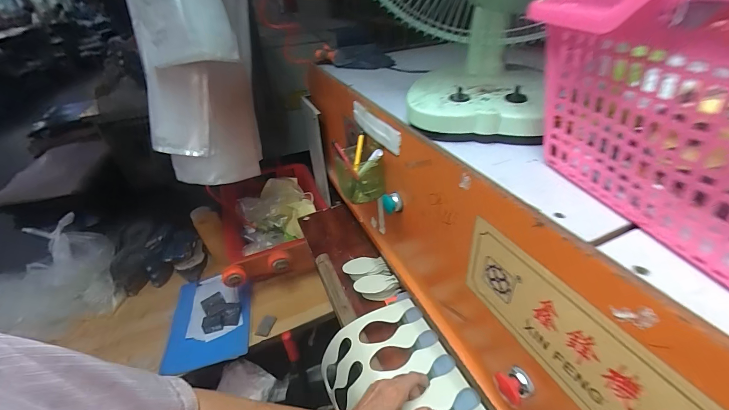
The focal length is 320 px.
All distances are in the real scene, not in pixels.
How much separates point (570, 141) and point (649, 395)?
226 millimetres

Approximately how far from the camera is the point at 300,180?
1363 mm

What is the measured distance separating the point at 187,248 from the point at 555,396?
110.9cm

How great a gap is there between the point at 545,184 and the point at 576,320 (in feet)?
0.61

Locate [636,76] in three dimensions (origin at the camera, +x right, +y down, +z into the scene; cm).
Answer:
(19.7, -9.3, 23.1)

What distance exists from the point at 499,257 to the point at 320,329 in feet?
3.78

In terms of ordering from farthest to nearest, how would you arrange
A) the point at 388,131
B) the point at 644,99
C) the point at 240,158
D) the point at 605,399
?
the point at 240,158 > the point at 388,131 > the point at 605,399 > the point at 644,99

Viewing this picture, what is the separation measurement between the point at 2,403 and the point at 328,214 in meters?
0.83

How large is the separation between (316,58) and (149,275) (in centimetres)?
86.6

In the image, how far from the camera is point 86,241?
1060 millimetres

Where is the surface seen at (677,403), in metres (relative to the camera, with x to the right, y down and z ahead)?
(0.218, 0.138, 0.222)

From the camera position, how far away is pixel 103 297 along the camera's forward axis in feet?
3.33

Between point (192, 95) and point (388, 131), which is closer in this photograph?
point (388, 131)

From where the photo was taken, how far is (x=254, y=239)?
1.15 meters

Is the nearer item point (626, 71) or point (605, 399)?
point (626, 71)

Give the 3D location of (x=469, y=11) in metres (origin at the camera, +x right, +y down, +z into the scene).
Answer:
(0.142, -0.262, 0.432)

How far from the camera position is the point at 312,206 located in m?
1.18

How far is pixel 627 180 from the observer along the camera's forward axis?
272mm

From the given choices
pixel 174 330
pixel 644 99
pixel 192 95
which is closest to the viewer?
pixel 644 99

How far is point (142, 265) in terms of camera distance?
1.05m

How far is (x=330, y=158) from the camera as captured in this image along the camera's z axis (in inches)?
37.88

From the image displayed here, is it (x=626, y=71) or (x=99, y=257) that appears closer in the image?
(x=626, y=71)

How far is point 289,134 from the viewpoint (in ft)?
5.08
